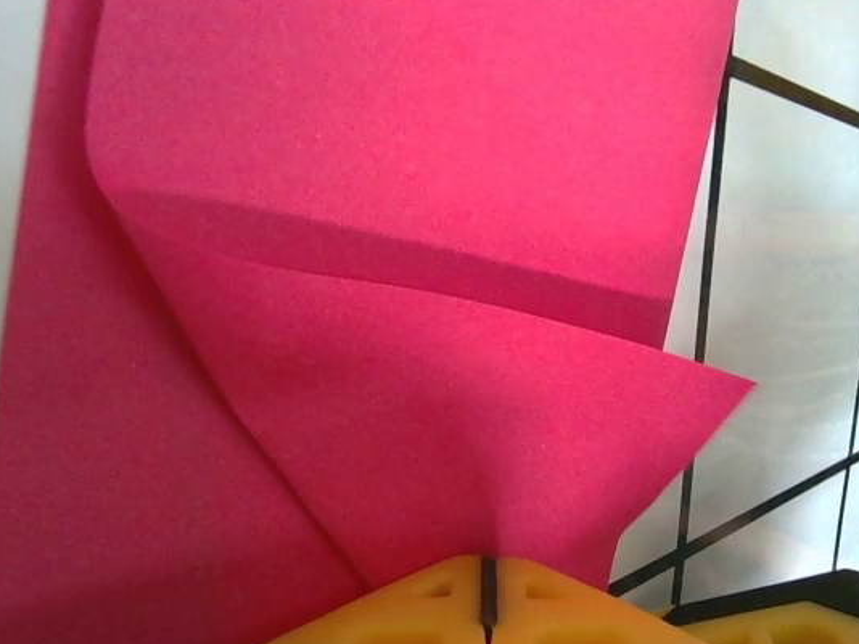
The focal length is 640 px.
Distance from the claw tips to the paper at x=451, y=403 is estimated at 3 centimetres.
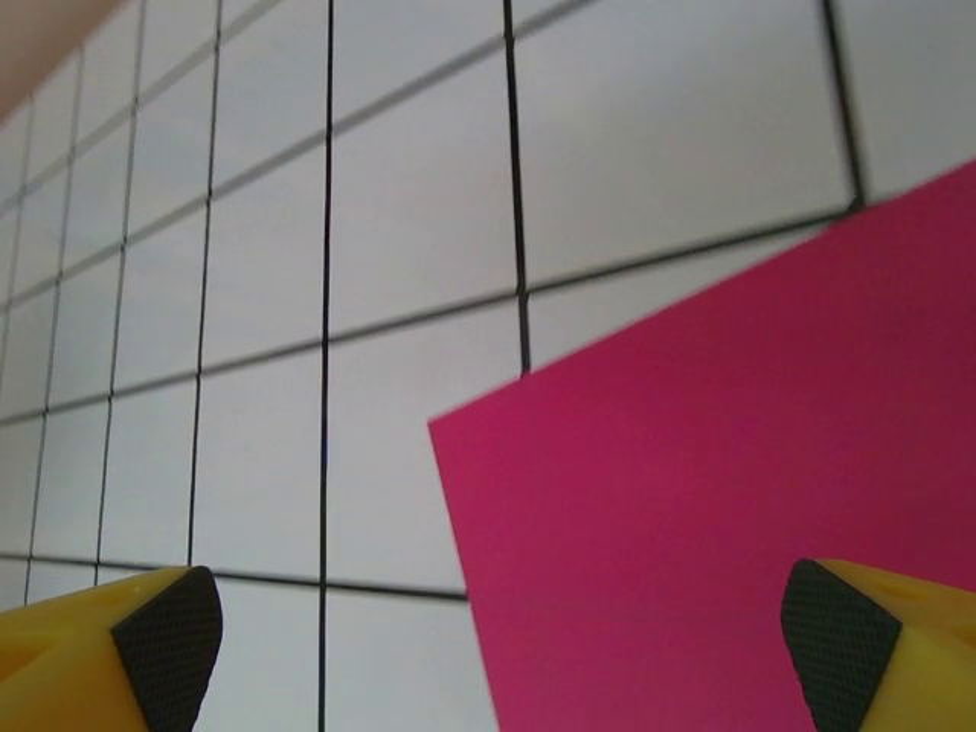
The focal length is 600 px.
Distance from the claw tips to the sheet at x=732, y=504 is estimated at 9 centimetres.
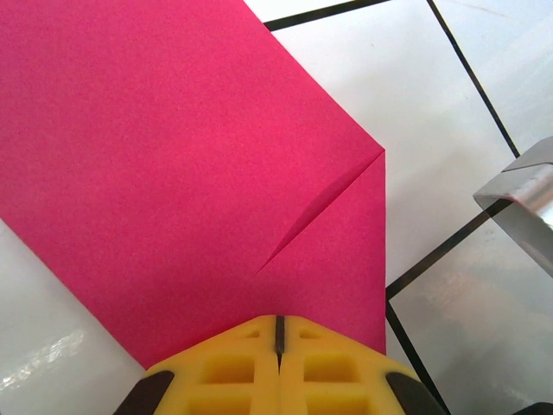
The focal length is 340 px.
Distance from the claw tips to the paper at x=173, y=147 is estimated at 6 centimetres.
